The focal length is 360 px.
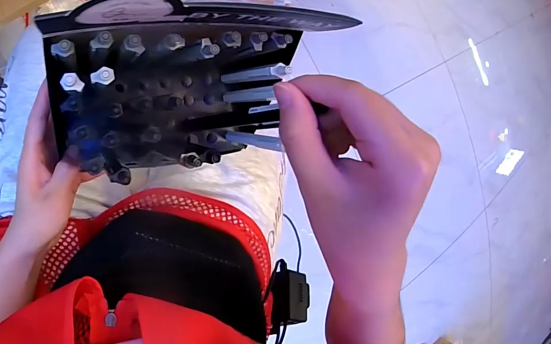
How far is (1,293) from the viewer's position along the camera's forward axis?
226 mm

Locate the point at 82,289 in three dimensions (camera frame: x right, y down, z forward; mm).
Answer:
(-141, 88, 224)

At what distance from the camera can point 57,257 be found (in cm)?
31.9

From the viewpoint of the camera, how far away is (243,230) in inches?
16.60

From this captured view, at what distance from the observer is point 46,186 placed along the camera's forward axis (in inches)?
8.93

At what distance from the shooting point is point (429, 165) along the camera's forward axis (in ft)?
0.47

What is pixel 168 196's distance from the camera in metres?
0.38

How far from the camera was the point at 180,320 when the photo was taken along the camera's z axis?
22.8 centimetres

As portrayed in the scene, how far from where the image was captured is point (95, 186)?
14.81 inches

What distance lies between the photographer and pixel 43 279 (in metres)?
0.30
